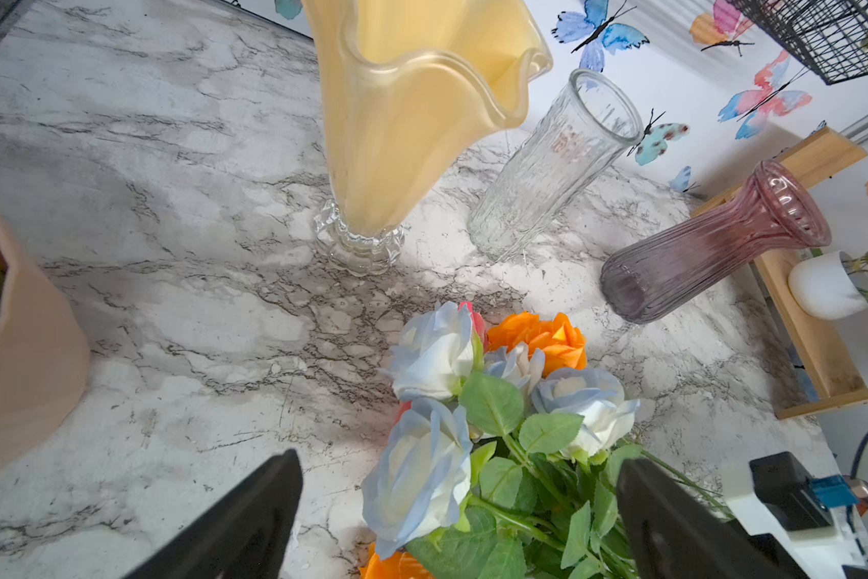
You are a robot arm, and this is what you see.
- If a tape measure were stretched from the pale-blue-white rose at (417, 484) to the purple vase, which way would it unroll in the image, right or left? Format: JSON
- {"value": "right"}
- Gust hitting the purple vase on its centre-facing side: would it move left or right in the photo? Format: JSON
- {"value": "right"}
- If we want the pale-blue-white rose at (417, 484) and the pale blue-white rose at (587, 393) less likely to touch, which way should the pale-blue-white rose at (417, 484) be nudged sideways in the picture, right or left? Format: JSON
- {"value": "left"}
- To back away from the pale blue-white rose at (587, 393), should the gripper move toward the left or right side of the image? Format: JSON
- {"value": "left"}
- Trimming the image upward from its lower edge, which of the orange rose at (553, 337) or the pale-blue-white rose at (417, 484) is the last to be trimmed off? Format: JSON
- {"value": "the orange rose"}
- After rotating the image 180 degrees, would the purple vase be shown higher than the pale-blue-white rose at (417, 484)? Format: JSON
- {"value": "no"}
